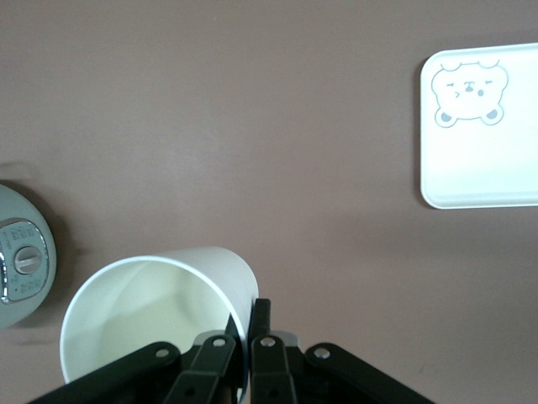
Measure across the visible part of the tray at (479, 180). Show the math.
Actual size ≈ 22.3 cm
Edges: (478, 48), (478, 207)
Size in the image = 207 - 48 = 159 px
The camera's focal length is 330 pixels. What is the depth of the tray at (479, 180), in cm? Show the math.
Distance = focal length * actual size / size in the image = 330 * 22.3 / 159 = 46.3 cm
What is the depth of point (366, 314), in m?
0.51
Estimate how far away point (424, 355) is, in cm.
51.1
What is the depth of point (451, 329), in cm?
50.1
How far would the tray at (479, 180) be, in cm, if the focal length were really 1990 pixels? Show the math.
Distance = focal length * actual size / size in the image = 1990 * 22.3 / 159 = 279.1 cm
